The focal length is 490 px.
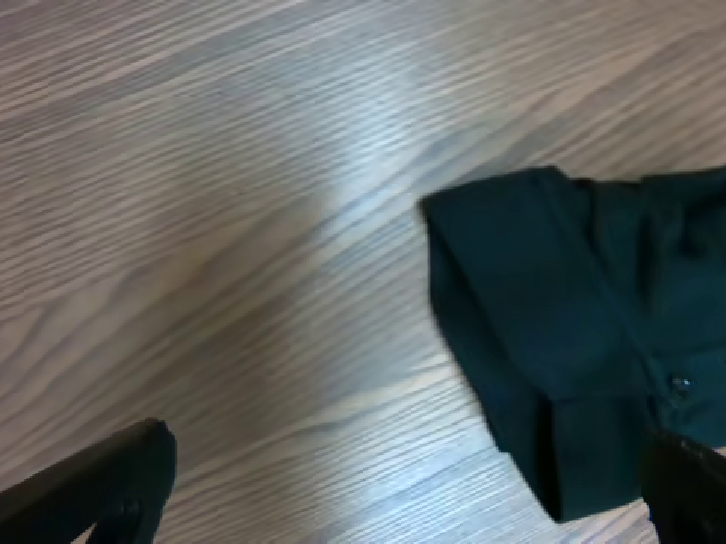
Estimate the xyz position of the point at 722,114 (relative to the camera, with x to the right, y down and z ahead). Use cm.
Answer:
(23.3, -10.3, 29.5)

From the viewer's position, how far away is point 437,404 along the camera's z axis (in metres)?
0.307

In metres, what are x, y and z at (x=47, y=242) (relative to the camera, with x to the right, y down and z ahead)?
(-0.164, -0.015, 0.274)

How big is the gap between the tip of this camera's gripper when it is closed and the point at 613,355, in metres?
0.192

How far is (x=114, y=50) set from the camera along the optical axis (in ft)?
0.860

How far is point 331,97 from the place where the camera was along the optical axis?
0.274m

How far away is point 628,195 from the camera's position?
0.236m

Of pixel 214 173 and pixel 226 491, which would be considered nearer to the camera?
pixel 214 173

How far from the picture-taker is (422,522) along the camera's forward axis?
318mm

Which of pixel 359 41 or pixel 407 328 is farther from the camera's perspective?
pixel 407 328

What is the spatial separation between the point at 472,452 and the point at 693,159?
0.786ft

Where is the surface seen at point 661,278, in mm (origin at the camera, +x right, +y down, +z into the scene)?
(146, 3, 226)

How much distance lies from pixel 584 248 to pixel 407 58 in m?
0.143

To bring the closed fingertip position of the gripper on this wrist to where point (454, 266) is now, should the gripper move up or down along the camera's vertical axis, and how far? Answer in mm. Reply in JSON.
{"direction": "up", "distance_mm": 37}

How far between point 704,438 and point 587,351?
9.2 cm

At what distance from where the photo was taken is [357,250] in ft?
0.944

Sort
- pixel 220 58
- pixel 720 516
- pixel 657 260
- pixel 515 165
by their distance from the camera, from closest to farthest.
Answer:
pixel 720 516
pixel 657 260
pixel 220 58
pixel 515 165

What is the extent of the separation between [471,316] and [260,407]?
0.442ft

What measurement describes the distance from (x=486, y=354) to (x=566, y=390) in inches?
1.90

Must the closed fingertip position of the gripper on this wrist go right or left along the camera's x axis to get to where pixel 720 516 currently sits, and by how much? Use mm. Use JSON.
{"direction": "right", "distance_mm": 44}

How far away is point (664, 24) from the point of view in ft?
0.928

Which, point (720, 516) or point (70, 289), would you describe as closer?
point (720, 516)

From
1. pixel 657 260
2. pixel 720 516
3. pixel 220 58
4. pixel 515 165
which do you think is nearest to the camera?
pixel 720 516

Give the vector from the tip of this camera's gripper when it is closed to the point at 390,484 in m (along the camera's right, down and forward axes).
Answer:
(0.009, 0.102, 0.217)

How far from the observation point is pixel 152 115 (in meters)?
0.268

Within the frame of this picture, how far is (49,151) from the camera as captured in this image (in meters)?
0.267

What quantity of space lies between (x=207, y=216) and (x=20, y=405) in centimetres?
14.5
